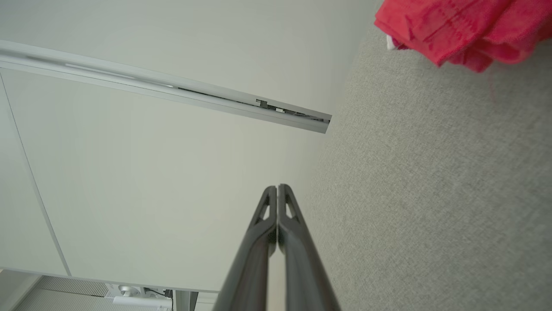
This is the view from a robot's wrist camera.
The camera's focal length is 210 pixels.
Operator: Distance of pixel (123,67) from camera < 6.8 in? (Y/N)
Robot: N
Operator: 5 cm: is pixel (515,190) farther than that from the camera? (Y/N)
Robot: Y
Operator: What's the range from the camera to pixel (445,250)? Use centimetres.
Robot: Estimated at 14.5 cm.
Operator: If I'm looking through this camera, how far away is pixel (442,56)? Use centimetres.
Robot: Looks like 9.1 cm.
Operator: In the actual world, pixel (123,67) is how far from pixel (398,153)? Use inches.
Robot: ~19.2 in
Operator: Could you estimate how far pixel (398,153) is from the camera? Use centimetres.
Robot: Close to 21.2 cm.
